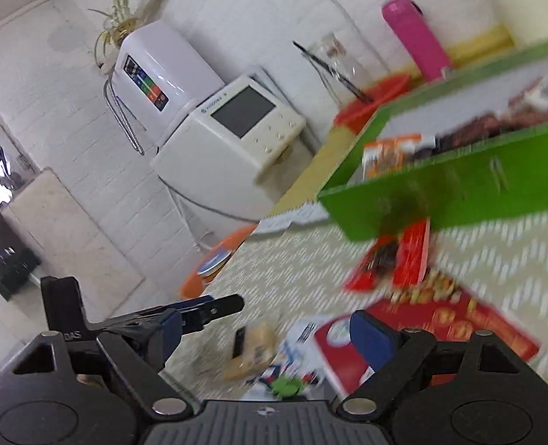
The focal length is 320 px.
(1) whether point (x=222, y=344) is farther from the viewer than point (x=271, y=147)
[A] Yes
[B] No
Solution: B
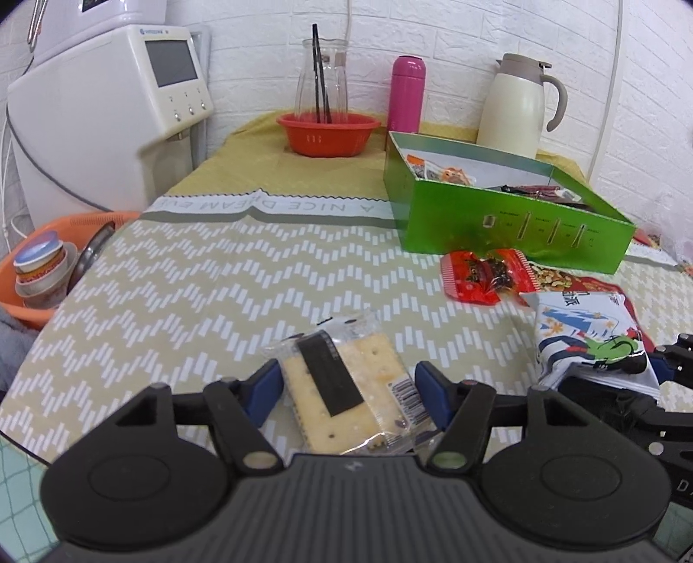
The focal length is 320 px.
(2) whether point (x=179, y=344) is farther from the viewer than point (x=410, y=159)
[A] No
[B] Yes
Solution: A
